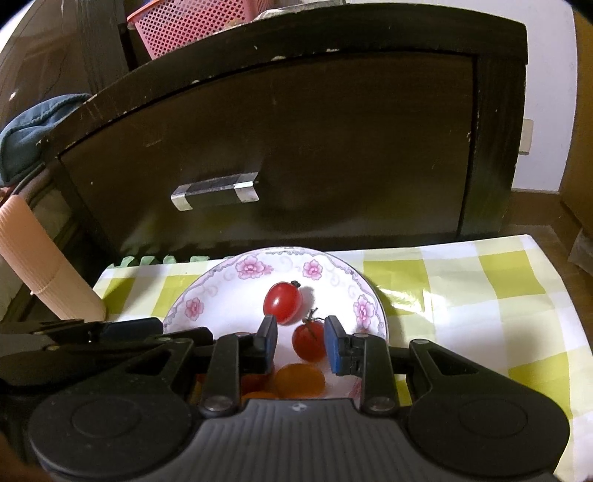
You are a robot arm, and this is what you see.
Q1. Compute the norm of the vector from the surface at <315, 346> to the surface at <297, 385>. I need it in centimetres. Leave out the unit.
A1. 3.6

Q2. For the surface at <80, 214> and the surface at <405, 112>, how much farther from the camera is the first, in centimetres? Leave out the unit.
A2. 14.0

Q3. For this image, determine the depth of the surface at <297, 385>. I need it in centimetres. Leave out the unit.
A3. 15.9

